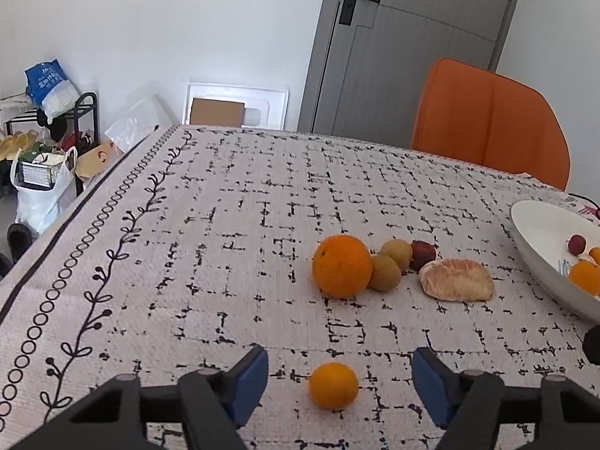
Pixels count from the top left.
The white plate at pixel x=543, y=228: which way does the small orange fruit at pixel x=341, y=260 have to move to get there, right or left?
Right.
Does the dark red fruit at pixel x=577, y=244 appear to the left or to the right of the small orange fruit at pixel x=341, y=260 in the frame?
Right.
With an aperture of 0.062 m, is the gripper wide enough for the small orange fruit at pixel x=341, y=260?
Yes.
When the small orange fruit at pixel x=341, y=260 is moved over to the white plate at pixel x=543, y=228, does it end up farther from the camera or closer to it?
Farther.
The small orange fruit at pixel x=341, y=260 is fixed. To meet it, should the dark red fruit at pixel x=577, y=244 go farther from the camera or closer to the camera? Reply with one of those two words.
Closer.
